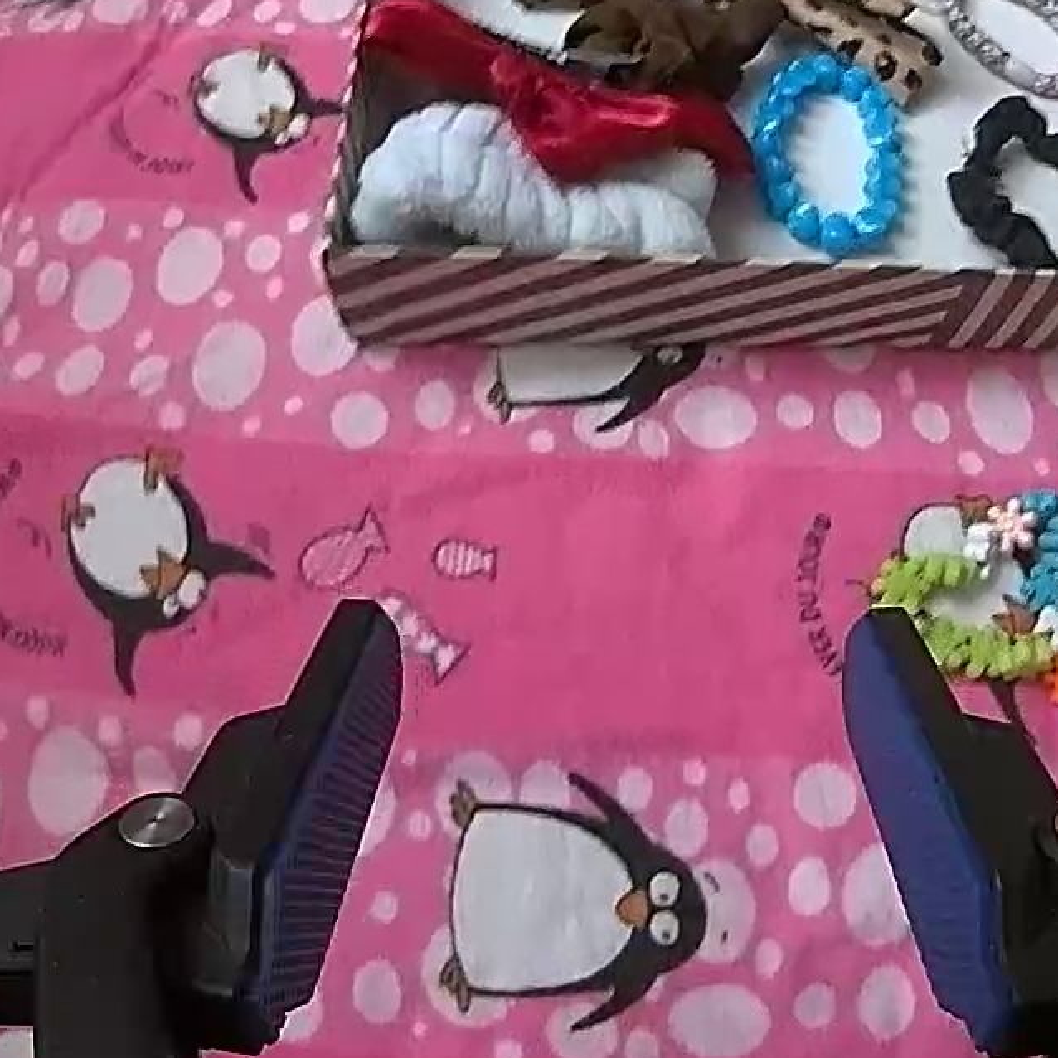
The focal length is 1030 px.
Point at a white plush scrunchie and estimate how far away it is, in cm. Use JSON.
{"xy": [450, 168], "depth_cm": 21.6}
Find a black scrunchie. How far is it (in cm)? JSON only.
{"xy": [975, 189], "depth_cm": 27.1}
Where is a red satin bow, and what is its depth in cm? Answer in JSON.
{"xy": [579, 130], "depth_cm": 23.2}
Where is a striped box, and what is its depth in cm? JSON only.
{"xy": [395, 296], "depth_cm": 22.6}
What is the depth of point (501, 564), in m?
0.220
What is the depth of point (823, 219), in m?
0.273
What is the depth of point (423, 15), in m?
0.249
